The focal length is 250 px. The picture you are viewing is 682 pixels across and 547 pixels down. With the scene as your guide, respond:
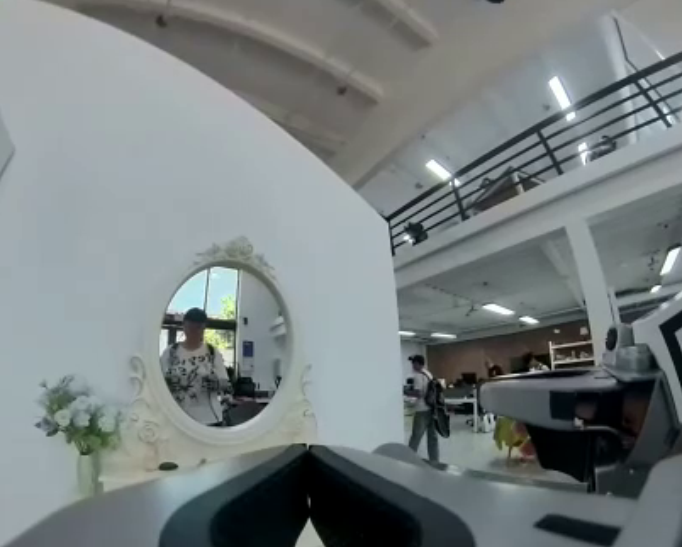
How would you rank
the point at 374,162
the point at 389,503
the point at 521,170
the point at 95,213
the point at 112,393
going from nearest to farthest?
the point at 389,503 < the point at 112,393 < the point at 95,213 < the point at 521,170 < the point at 374,162

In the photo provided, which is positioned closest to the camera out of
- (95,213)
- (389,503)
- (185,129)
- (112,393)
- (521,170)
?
(389,503)

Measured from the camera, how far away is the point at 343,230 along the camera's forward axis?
4.134ft

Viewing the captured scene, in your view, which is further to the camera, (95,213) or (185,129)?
(185,129)

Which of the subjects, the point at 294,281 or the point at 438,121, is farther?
the point at 438,121

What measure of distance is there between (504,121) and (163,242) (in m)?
5.325

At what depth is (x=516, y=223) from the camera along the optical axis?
2.421 meters

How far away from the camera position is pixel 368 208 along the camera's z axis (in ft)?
4.845

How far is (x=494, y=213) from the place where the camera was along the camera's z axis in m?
2.573

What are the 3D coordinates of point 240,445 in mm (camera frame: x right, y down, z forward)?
(-305, 524, 634)

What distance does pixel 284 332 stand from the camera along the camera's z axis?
0.890 metres

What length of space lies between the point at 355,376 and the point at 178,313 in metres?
0.720

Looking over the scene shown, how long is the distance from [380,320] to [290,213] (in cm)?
64.3

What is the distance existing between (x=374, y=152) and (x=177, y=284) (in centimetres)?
451.9

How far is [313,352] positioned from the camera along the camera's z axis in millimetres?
910

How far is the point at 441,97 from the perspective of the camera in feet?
11.393

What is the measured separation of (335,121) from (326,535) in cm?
540.9

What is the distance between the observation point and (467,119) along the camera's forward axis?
13.301 feet

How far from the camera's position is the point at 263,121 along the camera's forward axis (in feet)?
3.988

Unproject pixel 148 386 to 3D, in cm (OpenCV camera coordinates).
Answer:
(-53.3, 29.7, 54.6)

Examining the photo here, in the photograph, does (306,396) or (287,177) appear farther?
(287,177)

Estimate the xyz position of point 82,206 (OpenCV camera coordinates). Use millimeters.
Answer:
(-798, -256, 586)

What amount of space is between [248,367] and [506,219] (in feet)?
9.095
